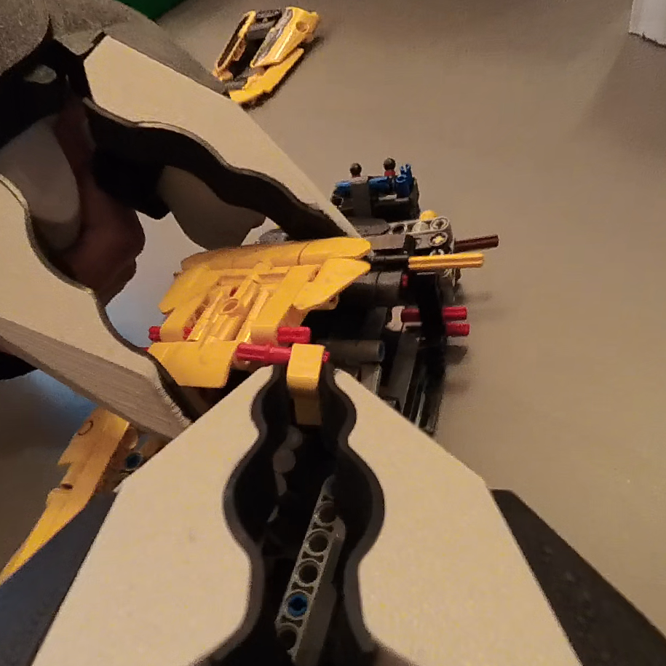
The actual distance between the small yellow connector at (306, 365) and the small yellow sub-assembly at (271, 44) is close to 13.9 in.
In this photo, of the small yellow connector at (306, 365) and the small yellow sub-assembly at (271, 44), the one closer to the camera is the small yellow connector.
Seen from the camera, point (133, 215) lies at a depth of 8.8 in.
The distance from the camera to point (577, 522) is 6.5 in.
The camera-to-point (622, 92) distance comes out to 11.9 in.
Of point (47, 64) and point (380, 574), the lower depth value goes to point (380, 574).
